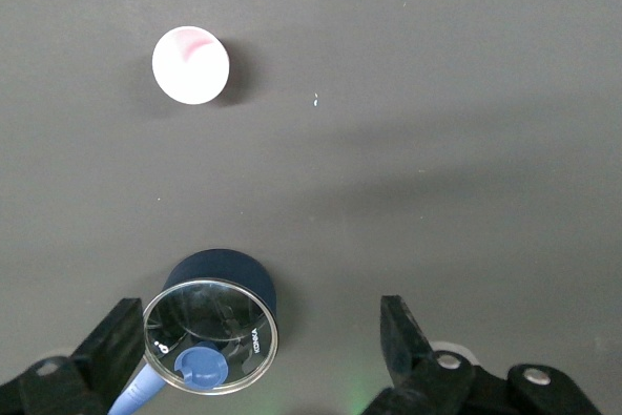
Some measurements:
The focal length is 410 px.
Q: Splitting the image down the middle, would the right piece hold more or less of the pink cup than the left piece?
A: Less.
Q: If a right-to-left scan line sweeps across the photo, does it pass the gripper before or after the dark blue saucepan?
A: Before.
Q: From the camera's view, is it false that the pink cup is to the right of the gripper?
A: Yes.
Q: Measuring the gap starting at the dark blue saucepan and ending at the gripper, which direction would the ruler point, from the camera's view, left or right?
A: Right.
